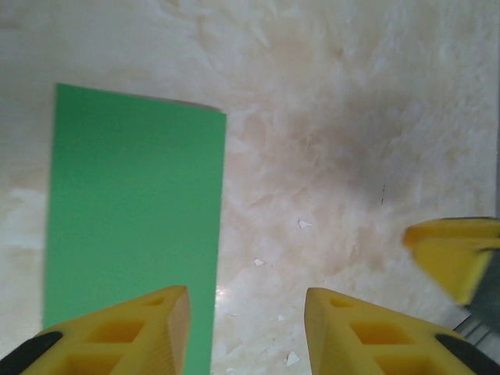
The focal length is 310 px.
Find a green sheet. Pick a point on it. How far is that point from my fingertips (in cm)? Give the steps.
Where the fingertips would meet: at (247, 302), depth ≈ 9.4 cm
Green sheet: at (137, 162), depth ≈ 17.9 cm
Ahead = object depth - fingertip depth = 17.9 - 9.4 = 8.5 cm
Right of the fingertips ≈ -6.3 cm
Down from the fingertips ≈ -5.1 cm
Total distance = √(ahead² + right² + down²) = √(8.5² + (-6.3)² + (-5.1)²) = 11.7 cm
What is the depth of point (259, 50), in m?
0.222
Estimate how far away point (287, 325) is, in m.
0.255
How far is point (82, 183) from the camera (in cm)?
16.3
